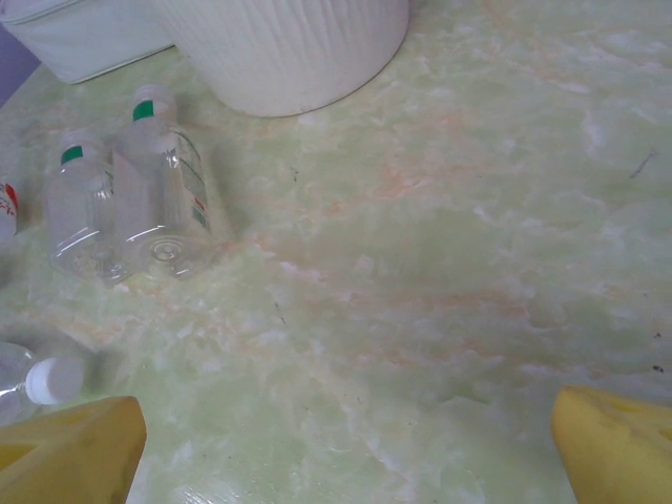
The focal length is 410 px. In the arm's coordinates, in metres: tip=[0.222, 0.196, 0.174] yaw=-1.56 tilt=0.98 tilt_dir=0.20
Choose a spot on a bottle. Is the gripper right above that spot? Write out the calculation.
Bottle: at (164, 236)
Where the gripper would land: (428, 455)
Error right in the picture: about -0.159 m
Error up in the picture: about 0.141 m
Picture right, in the arm's axes = (cos(yaw), sin(yaw)) = (cos(-1.56), sin(-1.56)) = (0.011, -1.000)
Picture up, in the arm's axes = (-sin(yaw), cos(yaw)) = (1.000, 0.011)
Move = error right * picture right + error up * picture up = -0.159 * (0.011, -1.000) + 0.141 * (1.000, 0.011) = (0.139, 0.161) m
New position = tip + move = (0.222, 0.196) + (0.139, 0.161) = (0.361, 0.357) m
Length of the move = sqrt(0.139^2 + 0.161^2) = 0.213 m
Lined up (within 0.02 m)? 0.213 >= 0.02, so no
